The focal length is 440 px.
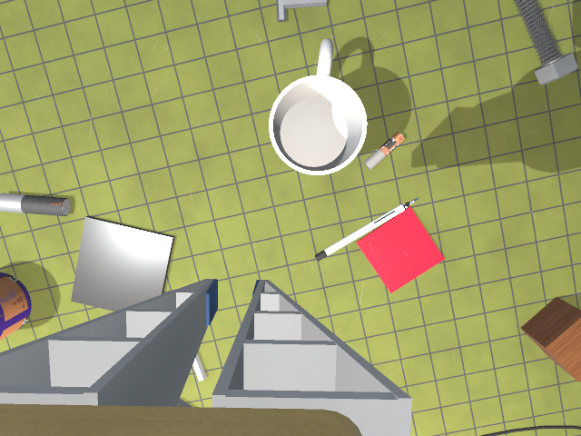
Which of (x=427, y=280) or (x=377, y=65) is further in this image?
(x=427, y=280)

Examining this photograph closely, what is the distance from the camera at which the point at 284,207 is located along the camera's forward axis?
1.460 ft

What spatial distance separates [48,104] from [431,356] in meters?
0.464

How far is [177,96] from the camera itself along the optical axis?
432mm

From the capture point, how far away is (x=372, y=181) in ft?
1.440

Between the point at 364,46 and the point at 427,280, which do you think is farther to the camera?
the point at 427,280

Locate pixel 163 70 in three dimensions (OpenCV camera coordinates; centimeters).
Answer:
(-12.3, -14.3, 42.9)

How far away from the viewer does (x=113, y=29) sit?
1.393 feet

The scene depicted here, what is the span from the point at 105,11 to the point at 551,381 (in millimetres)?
582

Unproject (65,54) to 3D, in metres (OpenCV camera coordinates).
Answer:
(-0.217, -0.159, 0.429)

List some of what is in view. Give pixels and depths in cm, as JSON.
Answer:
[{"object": "tile", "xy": [400, 250], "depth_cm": 44.4}, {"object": "pen", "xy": [363, 230], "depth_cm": 43.9}, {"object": "bolt", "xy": [545, 44], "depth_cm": 39.8}, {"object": "hex key", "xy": [295, 4], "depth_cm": 41.1}, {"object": "mug", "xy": [318, 121], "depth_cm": 42.8}, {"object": "battery", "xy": [384, 150], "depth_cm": 42.4}]

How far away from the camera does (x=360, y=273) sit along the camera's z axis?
453 mm

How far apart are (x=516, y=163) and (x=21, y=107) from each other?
0.490 m

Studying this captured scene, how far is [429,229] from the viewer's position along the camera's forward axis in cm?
44.4

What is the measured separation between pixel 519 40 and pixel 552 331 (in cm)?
27.5

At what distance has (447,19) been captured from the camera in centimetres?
41.6

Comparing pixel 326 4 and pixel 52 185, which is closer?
pixel 326 4

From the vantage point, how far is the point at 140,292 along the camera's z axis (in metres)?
0.454
